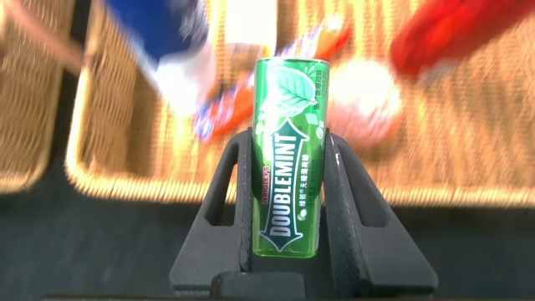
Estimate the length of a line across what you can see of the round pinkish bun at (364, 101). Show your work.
Actual size ≈ 6.7 cm
Endpoints: (364, 60), (364, 147)
Size in the image = 147 − 60 = 87 px
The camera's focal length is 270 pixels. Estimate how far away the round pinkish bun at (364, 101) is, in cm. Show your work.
Distance from the camera = focal length × actual size / size in the image = 270 × 6.7 / 87 = 20.8 cm
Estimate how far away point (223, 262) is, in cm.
7.0
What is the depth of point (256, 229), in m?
0.112
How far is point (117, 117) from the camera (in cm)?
22.6
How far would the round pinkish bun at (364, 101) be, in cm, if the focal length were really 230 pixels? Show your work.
Distance from the camera = focal length × actual size / size in the image = 230 × 6.7 / 87 = 17.7 cm
